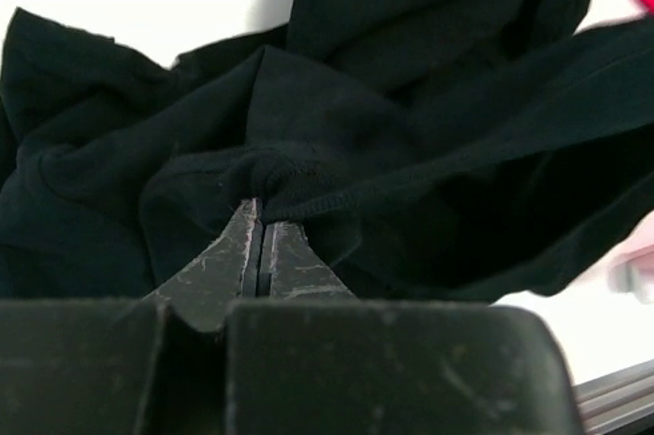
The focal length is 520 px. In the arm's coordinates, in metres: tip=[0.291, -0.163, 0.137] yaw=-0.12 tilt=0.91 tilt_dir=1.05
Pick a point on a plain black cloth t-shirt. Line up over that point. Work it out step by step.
Plain black cloth t-shirt: pixel (502, 180)
Spot straight below the gripper: (270, 214)
Offset right in the image: about 0.113 m
Offset up in the image: about 0.001 m
Image right, in the arm's axes = (cos(yaw), sin(yaw)) = (cos(-0.12), sin(-0.12)) = (0.993, -0.120)
Image up, in the arm's axes = (-sin(yaw), cos(yaw)) = (0.120, 0.993)
Move = offset right * image right + offset up * image up = 0.113 * (0.993, -0.120) + 0.001 * (0.120, 0.993) = (0.112, -0.013) m
Target = tip + move = (0.291, -0.163) + (0.112, -0.013) = (0.403, -0.176) m
Distance to move = sqrt(0.112^2 + (-0.013)^2) = 0.113 m
Lined up before the move (within 0.02 m)? 0.113 >= 0.02, so no
